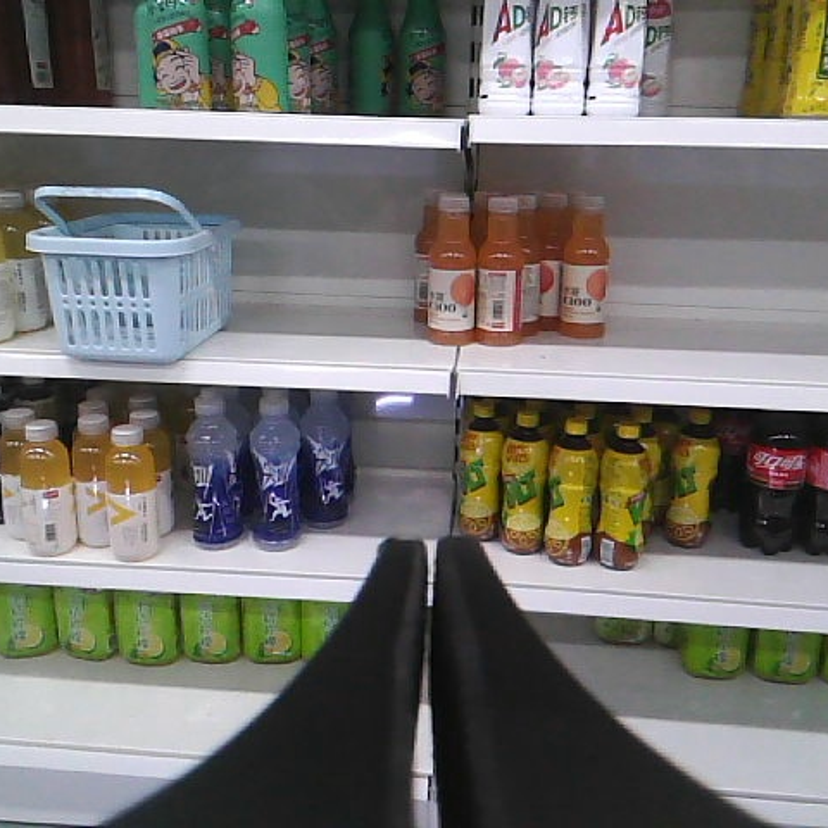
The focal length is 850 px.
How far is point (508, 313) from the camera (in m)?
1.133
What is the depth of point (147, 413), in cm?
119.0
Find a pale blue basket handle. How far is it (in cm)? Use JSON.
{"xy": [78, 194], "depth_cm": 98.3}
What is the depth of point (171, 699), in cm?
128.1
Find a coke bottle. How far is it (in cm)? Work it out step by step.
Location: (775, 452)
Endpoints: (748, 479), (800, 486)
Size in pixels = √((800 - 748)² + (486 - 479)²) = 52 px
Real size ≈ 6.9 cm
Distance = focal length · real size / size in pixels = 850 · 6.9 / 52 = 112.8 cm
